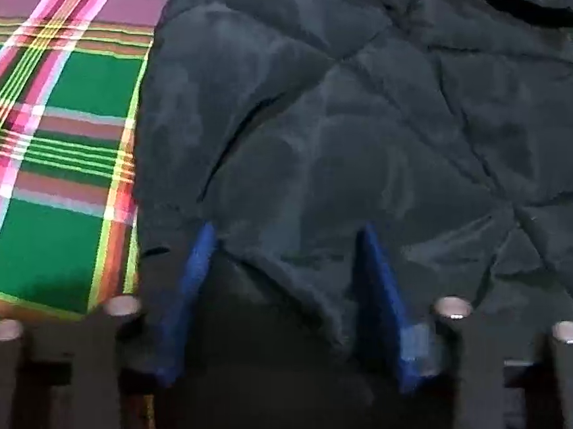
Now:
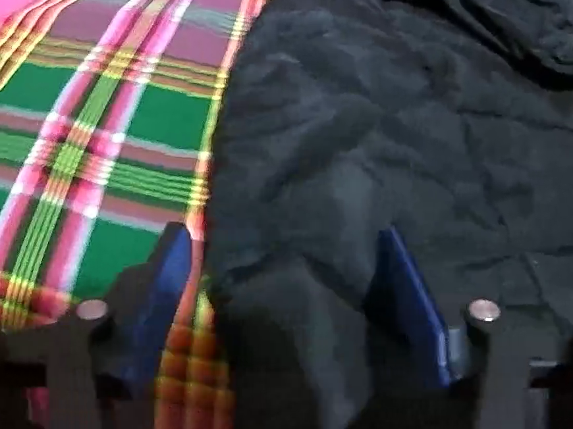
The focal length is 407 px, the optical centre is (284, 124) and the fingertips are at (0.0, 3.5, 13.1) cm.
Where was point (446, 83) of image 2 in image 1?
[412, 20]
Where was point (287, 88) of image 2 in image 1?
[221, 38]
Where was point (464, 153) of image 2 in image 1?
[438, 95]
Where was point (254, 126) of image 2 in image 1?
[182, 82]
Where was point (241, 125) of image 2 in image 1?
[167, 82]
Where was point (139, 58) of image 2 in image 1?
[68, 27]
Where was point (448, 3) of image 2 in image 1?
out of view
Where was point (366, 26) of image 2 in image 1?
out of view
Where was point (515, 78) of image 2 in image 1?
[493, 13]
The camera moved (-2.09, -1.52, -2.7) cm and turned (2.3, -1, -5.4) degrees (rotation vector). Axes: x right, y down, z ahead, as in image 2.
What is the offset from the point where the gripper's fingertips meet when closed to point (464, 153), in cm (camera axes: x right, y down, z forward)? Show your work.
Same point in image 1: (438, 95)
Lens distortion: too large to triangulate
Depth ≈ 17.8 cm
Right of the camera ≈ 8.5 cm
Down from the camera ≈ 1.4 cm
From the fingertips = (right, down, depth) - fingertips = (8.5, 1.4, 17.8) - (0.0, 3.5, 13.1) = (8.5, -2.1, 4.7) cm
If I closed now, would that point be between the fingertips? no
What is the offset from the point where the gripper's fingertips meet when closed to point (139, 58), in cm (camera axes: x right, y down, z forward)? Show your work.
Same point in image 1: (68, 27)
Lens distortion: too large to triangulate
Depth ≈ 21.1 cm
Right of the camera ≈ -8.0 cm
Down from the camera ≈ -3.6 cm
From the fingertips = (right, down, depth) - fingertips = (-8.0, -3.6, 21.1) - (0.0, 3.5, 13.1) = (-8.0, -7.1, 8.0) cm
If I closed now, would that point be between the fingertips? no
